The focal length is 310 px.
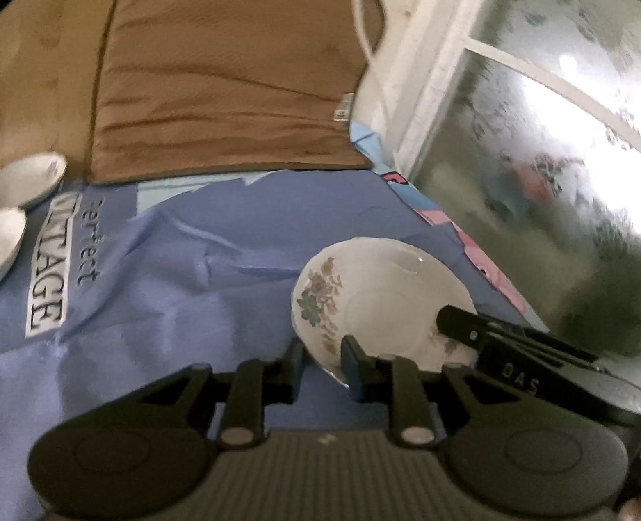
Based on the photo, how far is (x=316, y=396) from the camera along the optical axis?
138 mm

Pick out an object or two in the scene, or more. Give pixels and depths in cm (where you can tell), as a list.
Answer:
- frosted window (545,168)
- blue cloth (164,279): 16.1 cm

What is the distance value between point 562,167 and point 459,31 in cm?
25.2

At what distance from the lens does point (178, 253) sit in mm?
180

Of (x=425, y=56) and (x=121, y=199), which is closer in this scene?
(x=121, y=199)

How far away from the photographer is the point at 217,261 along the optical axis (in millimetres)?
184

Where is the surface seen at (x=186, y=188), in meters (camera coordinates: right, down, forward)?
(-0.118, -0.064, 0.247)

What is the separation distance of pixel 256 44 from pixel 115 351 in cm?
33.7

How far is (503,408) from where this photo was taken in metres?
0.059

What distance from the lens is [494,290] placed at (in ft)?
0.815

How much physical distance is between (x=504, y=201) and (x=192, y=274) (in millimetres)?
413

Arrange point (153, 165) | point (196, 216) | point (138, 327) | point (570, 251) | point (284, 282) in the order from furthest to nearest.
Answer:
point (570, 251), point (153, 165), point (196, 216), point (284, 282), point (138, 327)

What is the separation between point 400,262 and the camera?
17.8 centimetres

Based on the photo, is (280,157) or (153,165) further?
(280,157)

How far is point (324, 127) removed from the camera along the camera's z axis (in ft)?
1.350

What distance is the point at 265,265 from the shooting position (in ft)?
0.630

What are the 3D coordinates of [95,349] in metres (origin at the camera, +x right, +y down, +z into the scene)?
(-0.111, 0.042, 0.116)

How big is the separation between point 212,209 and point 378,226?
0.140m
